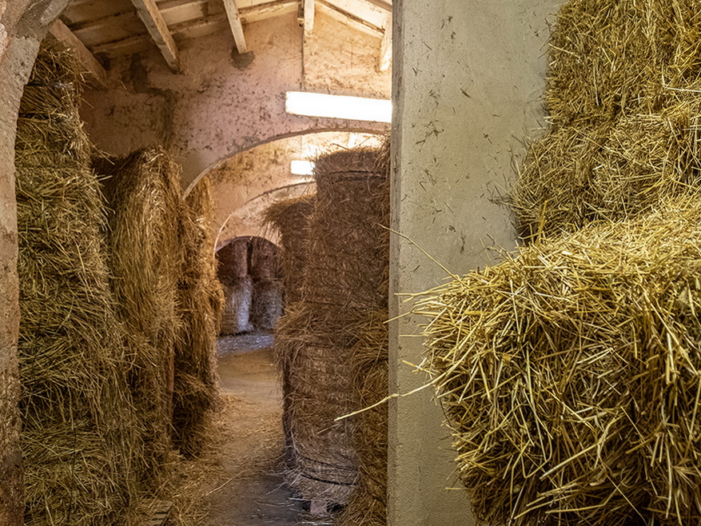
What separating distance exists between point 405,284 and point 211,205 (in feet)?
12.9

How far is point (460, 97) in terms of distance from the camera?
6.51 feet

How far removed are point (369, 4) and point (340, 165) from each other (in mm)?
2444

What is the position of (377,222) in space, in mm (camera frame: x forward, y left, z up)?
(3145, -157, 236)

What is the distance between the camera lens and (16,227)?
6.45ft

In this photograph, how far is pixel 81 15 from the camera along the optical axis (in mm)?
4241

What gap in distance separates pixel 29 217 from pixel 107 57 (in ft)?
11.5

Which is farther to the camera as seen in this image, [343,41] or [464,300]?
[343,41]

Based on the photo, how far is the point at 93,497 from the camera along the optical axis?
2500mm

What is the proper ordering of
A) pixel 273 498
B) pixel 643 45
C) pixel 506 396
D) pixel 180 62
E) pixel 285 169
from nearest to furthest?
1. pixel 506 396
2. pixel 643 45
3. pixel 273 498
4. pixel 180 62
5. pixel 285 169

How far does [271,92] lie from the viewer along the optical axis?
17.4 feet

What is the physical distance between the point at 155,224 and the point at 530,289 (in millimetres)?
3063

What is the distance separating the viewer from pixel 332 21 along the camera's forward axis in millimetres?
5501

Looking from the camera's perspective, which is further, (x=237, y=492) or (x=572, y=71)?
(x=237, y=492)

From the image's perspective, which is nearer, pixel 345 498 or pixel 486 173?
pixel 486 173

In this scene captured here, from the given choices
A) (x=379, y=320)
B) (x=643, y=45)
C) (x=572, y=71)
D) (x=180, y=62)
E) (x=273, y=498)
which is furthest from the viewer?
(x=180, y=62)

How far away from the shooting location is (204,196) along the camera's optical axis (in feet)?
17.2

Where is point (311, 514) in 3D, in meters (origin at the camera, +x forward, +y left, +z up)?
(3.55, 0.26, -1.64)

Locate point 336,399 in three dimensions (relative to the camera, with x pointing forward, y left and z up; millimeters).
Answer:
(3308, 85, -831)

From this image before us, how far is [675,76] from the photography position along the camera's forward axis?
1.43 meters

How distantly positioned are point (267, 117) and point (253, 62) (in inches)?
23.3

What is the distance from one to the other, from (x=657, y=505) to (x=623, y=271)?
388mm

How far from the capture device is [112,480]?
8.73 feet
